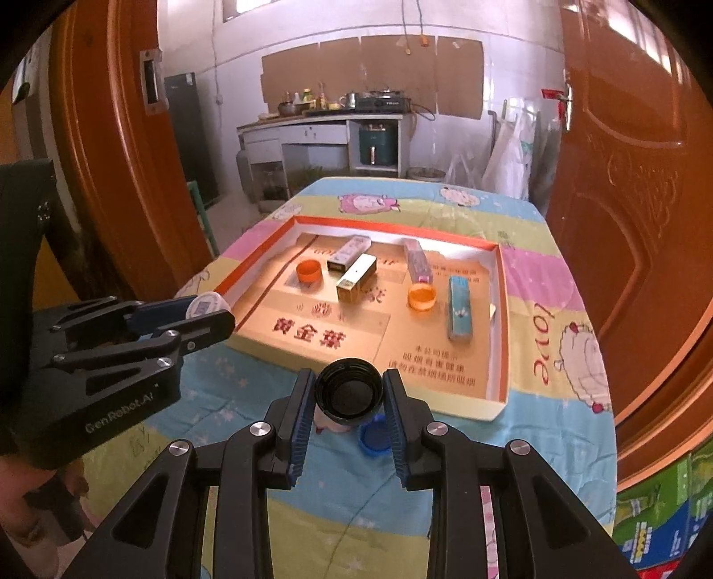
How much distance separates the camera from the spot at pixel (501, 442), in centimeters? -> 16.9 cm
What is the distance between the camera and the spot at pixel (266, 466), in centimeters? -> 6.3 cm
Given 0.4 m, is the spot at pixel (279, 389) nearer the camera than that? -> yes
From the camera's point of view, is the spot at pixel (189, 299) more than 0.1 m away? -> yes
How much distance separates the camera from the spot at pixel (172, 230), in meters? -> 0.305 m
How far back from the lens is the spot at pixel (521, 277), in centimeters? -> 31.2 cm
